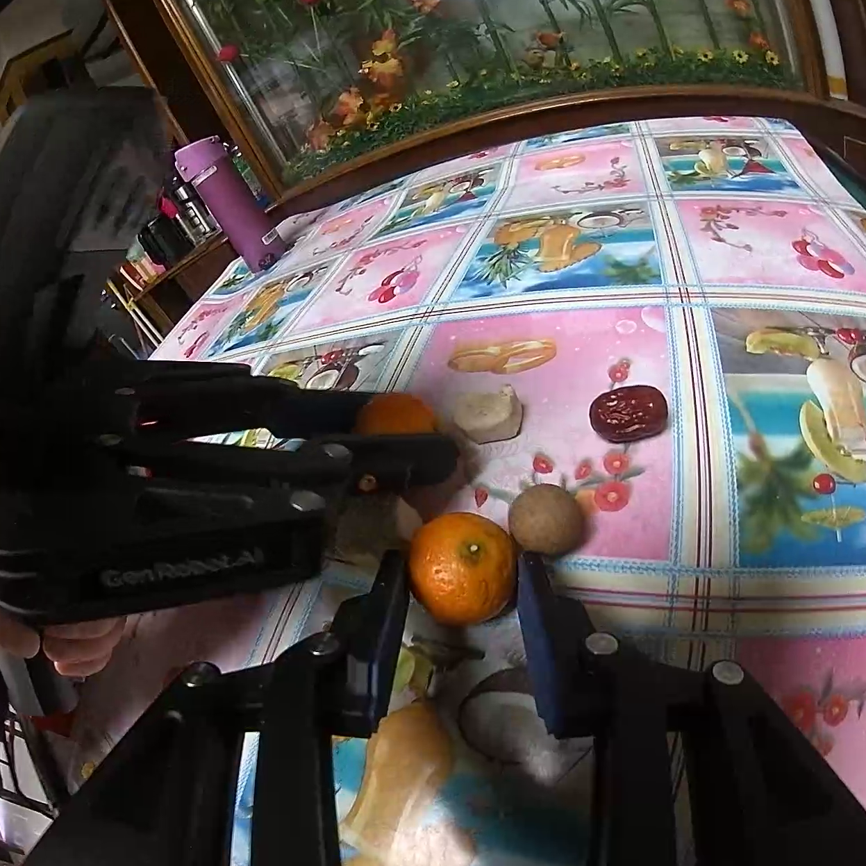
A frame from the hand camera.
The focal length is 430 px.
Input: Estimate the brown ball's real width, not how big it looks in the image. Answer in inches. Answer in a sentence.
Output: In reality, the brown ball is 0.9 inches wide.
